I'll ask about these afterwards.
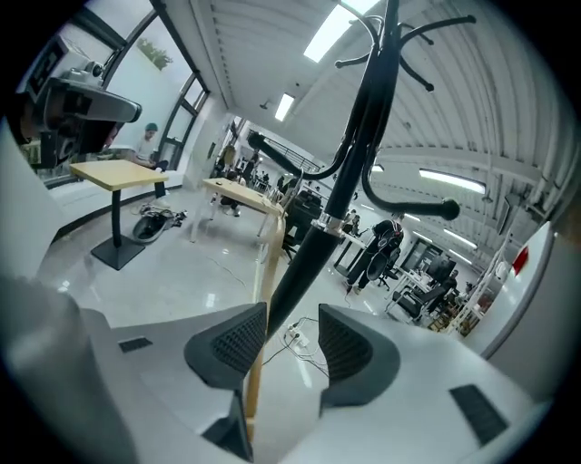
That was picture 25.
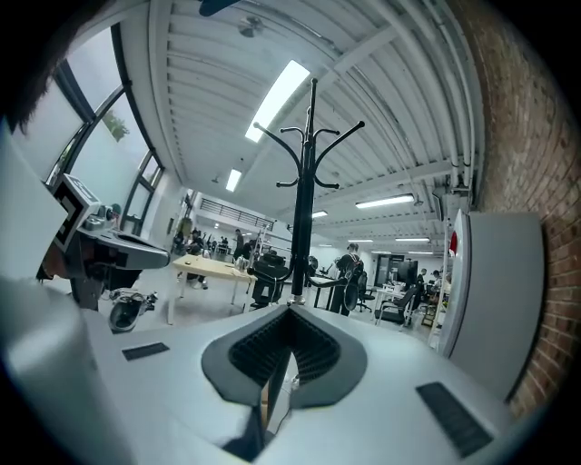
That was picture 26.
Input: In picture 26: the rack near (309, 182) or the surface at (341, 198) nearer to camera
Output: the rack near (309, 182)
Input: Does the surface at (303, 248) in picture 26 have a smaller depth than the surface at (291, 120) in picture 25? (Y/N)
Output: Y
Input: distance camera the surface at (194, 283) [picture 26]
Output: 241.7cm
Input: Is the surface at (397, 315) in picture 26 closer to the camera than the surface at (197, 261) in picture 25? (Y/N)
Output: N
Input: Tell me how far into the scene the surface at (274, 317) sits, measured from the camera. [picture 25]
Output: 23.4cm
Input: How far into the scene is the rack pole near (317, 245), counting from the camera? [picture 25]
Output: 19.0cm
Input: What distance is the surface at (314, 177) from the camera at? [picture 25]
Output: 16.7cm
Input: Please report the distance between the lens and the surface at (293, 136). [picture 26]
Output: 187.2cm
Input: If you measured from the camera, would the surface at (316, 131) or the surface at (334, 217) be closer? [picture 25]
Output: the surface at (334, 217)
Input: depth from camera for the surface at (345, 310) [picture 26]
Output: 229.6cm
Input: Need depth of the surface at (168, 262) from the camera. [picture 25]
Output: 93.6cm
